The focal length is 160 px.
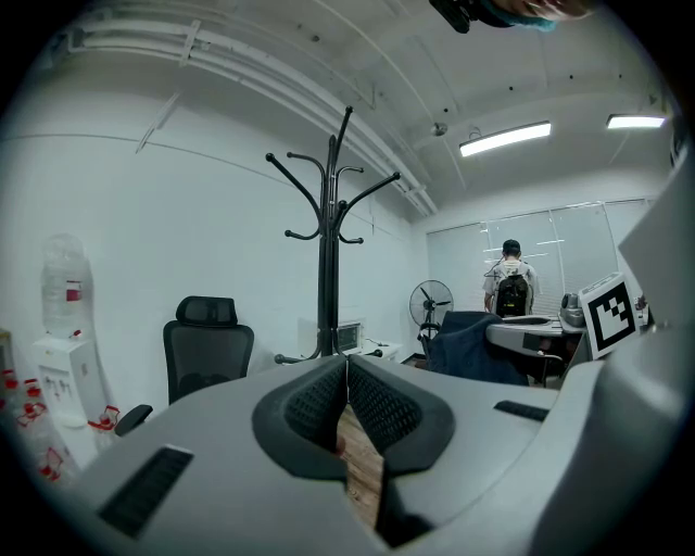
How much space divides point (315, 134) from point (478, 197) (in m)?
3.15

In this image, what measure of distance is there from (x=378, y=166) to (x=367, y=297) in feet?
5.84

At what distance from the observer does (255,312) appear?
114.9 centimetres

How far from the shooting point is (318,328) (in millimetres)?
406

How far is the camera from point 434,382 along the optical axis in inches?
2.59

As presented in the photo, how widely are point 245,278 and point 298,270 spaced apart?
45.9 cm

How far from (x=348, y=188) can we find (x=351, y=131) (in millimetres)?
752

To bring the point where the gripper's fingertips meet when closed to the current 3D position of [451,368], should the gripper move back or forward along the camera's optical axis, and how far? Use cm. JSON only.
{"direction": "forward", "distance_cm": 7.0}

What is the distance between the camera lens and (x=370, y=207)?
244.5 centimetres

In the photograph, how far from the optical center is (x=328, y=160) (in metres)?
0.48

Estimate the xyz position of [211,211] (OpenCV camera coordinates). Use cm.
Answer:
(-101.1, -48.2, 96.2)

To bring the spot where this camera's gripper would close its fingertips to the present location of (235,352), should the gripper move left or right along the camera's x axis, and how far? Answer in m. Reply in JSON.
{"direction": "left", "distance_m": 0.660}

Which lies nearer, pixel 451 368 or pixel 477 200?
pixel 451 368

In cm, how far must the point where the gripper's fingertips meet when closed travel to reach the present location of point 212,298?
110.9

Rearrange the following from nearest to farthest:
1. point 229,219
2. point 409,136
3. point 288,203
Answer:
point 229,219, point 288,203, point 409,136

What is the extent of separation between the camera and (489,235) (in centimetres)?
245.0

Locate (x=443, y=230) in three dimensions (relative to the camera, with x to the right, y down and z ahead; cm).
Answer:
(196.0, -93.6, 303.3)

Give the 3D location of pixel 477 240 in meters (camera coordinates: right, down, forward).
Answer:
(2.430, -0.674, 2.592)

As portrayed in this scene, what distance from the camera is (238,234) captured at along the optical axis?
1.11m

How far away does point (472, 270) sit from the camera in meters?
2.61

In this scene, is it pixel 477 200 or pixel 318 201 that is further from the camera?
pixel 477 200

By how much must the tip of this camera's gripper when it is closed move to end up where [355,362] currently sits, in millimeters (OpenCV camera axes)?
(-3, 2, -12)

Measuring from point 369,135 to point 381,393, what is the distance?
7.076 ft

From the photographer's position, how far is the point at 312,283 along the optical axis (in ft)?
5.07

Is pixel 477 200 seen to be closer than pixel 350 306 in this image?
No

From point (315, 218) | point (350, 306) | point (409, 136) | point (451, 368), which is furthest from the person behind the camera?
point (409, 136)

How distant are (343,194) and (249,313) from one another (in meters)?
1.78
